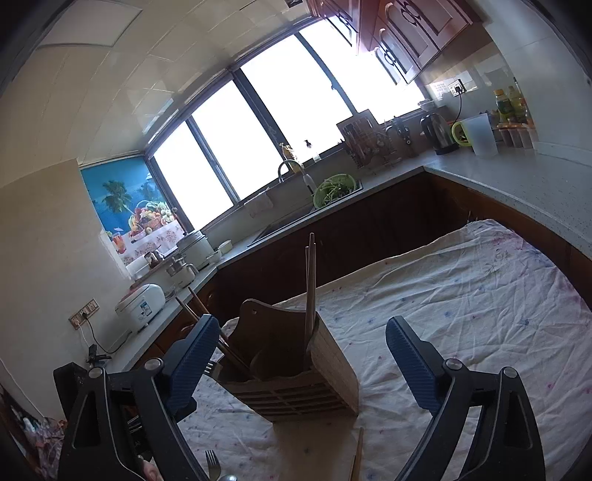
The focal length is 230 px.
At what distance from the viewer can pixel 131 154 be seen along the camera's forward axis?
5.870 ft

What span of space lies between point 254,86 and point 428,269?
203.4cm

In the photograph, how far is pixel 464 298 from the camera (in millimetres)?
292

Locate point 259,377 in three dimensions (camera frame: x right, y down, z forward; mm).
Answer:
(-46, 136, 223)

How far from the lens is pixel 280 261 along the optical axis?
1387mm

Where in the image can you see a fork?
(212, 463)

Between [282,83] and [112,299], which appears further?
[282,83]

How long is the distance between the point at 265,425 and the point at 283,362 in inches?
5.77

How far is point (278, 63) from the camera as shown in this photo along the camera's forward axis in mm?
1453

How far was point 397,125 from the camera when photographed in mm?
1218

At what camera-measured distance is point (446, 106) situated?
1.167 metres

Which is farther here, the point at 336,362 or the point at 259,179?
the point at 259,179

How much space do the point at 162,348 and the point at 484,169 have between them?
5.045 ft

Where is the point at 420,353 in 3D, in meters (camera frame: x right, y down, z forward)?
(0.048, 0.040, 0.076)

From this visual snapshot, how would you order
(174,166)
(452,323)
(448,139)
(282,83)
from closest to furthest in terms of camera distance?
(452,323)
(448,139)
(282,83)
(174,166)

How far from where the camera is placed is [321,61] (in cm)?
137.6

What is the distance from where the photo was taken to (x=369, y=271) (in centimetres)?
48.9

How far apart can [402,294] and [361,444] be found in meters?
0.278
